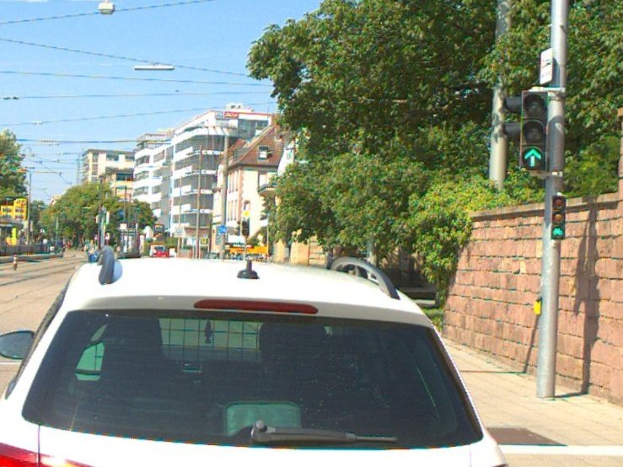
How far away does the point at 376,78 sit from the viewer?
28.0 metres

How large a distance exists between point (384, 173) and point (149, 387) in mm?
35846

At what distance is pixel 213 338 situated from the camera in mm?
3885

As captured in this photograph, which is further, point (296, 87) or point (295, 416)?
point (296, 87)

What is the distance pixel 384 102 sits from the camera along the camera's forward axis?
2911 centimetres

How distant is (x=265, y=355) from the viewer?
3764mm

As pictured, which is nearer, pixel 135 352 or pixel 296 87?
pixel 135 352

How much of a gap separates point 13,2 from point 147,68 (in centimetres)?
1637

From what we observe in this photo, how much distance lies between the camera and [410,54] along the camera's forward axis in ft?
89.5

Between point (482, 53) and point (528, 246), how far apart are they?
29.7ft

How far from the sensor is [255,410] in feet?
12.2

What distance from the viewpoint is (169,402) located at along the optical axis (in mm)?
3665

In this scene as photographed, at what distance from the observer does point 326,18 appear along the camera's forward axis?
1026 inches

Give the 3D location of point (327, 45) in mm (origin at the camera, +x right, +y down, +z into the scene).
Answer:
(289, -3443, 26369)

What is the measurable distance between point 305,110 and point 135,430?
2598 centimetres

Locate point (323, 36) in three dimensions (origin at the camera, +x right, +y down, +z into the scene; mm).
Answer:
(207, -3583, 26095)

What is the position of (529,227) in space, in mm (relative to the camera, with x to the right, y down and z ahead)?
(2876, -78, 18414)

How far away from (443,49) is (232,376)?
22706 mm

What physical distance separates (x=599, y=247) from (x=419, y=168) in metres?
23.1

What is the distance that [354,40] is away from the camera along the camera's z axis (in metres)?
25.1
